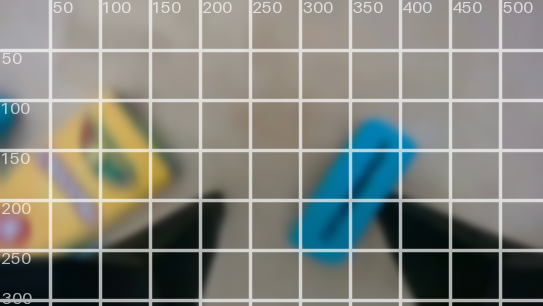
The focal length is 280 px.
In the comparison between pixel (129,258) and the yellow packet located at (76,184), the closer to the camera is pixel (129,258).
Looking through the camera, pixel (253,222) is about 11.2 centimetres away.
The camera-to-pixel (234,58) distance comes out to 10.8 centimetres.
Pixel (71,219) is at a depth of 10.0 centimetres.
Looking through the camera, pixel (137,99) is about 10.8 centimetres away.
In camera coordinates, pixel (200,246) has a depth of 8.3 centimetres.
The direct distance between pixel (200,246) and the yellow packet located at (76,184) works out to 5.4 centimetres.
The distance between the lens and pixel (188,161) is 11.0 centimetres.
